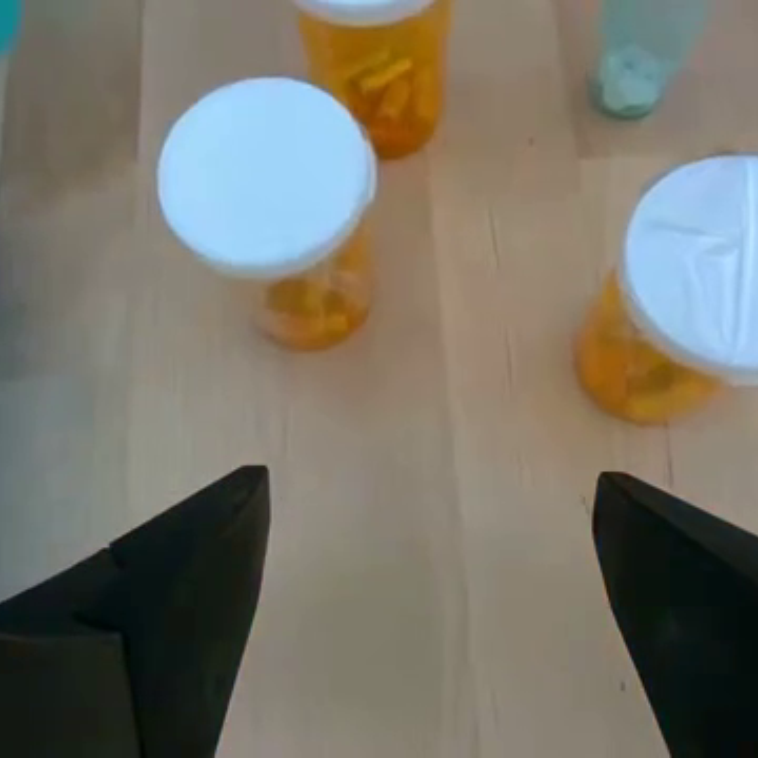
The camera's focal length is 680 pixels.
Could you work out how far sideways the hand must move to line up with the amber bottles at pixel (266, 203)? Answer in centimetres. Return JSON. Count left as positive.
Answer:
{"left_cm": 3.3}
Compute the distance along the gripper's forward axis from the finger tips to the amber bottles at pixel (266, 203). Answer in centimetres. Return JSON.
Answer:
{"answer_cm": 5.3}
